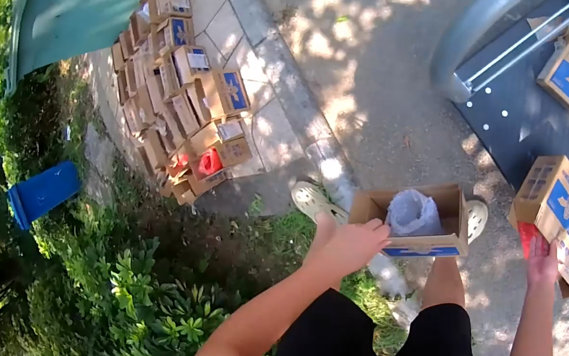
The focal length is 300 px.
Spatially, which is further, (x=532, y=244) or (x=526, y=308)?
(x=532, y=244)

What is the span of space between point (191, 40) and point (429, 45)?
1.113 meters

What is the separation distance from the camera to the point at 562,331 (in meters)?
0.747

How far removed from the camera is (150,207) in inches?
79.65

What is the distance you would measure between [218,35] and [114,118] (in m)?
1.335

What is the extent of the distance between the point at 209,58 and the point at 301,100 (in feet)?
1.821

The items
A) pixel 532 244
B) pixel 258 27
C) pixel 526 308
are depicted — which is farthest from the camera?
pixel 258 27

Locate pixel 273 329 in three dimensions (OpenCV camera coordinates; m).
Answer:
(-0.027, 0.235, 0.427)

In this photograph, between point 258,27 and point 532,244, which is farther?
point 258,27

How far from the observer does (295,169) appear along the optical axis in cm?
125.5

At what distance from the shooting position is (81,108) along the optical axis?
2.341m

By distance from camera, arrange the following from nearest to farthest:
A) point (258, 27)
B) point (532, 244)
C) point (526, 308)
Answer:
point (526, 308), point (532, 244), point (258, 27)

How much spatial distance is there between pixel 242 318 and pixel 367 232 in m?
0.256

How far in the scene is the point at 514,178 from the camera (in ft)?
2.173

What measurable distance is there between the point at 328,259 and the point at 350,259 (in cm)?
3.9

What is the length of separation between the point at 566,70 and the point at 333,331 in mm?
847

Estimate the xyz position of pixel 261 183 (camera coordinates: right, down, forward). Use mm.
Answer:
(-106, 26, 1381)

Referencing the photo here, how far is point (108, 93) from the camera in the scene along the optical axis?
2.009 m

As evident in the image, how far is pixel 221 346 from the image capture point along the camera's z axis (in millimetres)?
383

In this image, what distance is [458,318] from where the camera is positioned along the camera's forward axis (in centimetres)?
53.6

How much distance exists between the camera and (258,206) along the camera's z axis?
4.671 ft

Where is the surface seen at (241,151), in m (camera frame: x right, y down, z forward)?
(-0.190, -0.115, 1.307)
